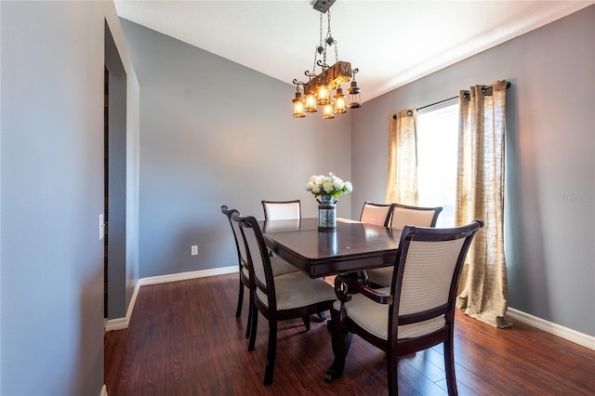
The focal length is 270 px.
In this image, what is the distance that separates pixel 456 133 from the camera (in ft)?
9.77

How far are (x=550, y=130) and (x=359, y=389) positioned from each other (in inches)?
95.8

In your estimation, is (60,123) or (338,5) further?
(338,5)

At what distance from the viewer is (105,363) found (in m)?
1.79

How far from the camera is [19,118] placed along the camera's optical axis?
2.23 feet

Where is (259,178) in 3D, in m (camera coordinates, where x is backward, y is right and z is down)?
(-3.80, -0.53, -0.27)

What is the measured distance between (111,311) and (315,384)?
5.80ft

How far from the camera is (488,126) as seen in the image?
8.11ft

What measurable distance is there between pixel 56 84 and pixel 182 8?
2378 millimetres

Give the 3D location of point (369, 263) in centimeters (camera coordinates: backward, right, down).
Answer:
(-149, 40, 36)

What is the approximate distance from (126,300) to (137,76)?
8.01 ft

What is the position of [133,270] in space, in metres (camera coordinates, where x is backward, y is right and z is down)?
(-2.73, -1.67, 0.73)

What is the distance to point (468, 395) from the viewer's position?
151cm

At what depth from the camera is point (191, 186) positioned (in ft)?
11.1

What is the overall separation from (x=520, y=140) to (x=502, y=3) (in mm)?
1103

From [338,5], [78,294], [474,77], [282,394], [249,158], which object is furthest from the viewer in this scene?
[249,158]

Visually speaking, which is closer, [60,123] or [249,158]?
[60,123]

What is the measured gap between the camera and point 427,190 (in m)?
3.35

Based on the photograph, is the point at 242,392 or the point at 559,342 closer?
the point at 242,392

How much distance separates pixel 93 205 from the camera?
1.29m

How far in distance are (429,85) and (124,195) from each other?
3.44 m

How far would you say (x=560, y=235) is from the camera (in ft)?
6.95

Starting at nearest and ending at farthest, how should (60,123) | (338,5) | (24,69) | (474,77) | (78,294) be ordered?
(24,69) < (60,123) < (78,294) < (338,5) < (474,77)
